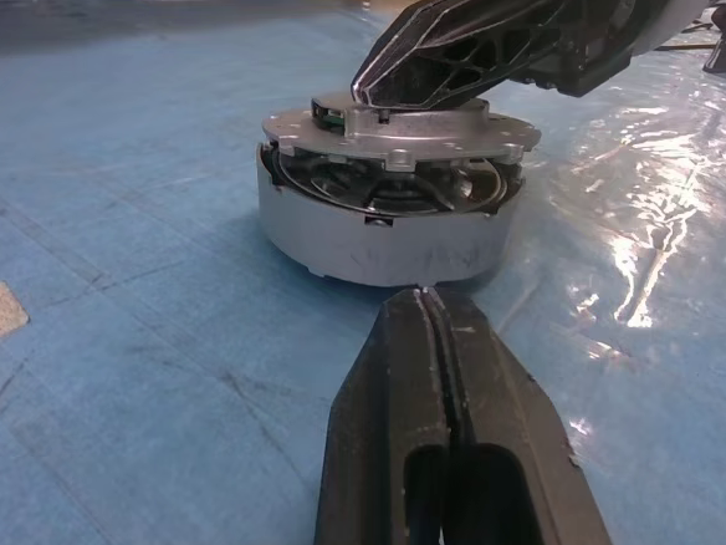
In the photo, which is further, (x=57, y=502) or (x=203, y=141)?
(x=203, y=141)

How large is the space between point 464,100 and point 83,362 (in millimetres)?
130

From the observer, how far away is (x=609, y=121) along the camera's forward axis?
0.356 metres

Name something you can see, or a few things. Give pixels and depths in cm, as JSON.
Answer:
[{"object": "lid", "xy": [501, 133], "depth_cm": 15.1}, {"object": "spoked rotor", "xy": [383, 184], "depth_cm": 14.6}, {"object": "motor housing", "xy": [383, 245], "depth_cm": 14.4}]

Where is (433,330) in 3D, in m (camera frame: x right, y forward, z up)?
(0.011, 0.079, -0.009)

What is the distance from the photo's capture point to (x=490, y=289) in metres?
0.170

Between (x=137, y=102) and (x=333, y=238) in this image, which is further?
(x=137, y=102)

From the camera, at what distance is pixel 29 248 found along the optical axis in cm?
16.6

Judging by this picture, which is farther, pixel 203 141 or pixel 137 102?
pixel 137 102

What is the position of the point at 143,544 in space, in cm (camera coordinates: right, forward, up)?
(-4.2, 9.2, -5.2)

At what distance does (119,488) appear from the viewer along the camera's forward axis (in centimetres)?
10.1

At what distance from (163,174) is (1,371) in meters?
0.119

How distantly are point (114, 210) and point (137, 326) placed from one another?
7.2cm

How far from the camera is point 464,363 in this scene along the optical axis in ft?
0.225

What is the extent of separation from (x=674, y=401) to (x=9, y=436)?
0.171 meters

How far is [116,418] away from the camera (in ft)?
0.375

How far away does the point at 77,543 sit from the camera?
0.299 ft

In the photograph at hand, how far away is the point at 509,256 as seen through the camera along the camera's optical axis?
188 mm
